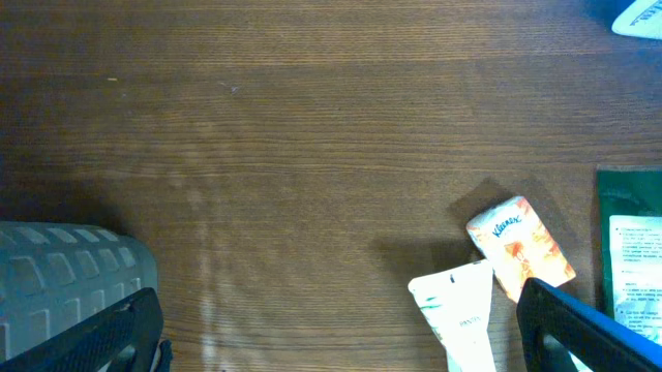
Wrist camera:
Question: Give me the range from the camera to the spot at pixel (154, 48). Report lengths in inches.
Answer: approx. 13.3 in

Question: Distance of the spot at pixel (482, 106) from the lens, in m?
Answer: approx. 0.308 m

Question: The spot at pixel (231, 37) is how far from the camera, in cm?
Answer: approx. 33.1 cm

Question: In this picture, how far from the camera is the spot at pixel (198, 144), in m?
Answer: approx. 0.327 m

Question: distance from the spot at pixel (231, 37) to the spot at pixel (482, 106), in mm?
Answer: approx. 251 mm

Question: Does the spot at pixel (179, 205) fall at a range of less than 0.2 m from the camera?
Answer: no

